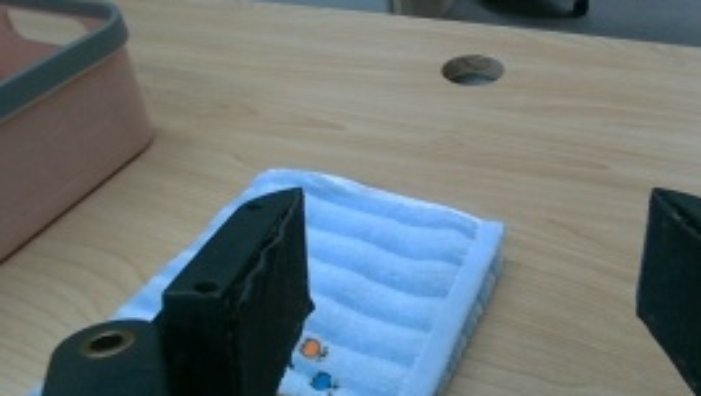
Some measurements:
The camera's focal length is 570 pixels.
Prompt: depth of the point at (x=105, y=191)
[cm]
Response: About 37.4 cm.

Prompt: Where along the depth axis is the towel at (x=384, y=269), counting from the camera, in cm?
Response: About 27.2 cm.

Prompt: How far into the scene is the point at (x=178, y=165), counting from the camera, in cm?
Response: 38.7 cm, roughly.

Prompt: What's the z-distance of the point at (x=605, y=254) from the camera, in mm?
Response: It's about 277 mm away.

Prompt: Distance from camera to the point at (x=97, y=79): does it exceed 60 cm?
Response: No.

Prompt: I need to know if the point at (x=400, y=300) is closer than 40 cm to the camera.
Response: Yes.

